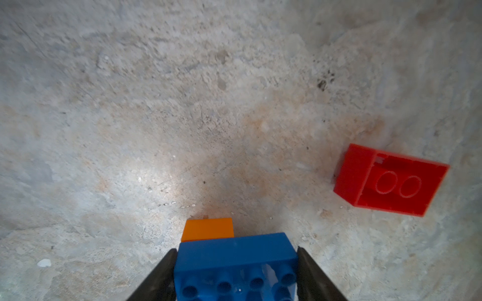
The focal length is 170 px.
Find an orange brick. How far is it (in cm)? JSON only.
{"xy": [207, 229], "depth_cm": 10.0}
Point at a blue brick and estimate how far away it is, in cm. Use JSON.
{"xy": [234, 268], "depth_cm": 7.9}
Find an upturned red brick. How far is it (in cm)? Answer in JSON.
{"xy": [388, 179], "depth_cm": 8.5}
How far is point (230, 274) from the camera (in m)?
0.08
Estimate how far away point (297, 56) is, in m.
0.09
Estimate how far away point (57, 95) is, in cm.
8.5
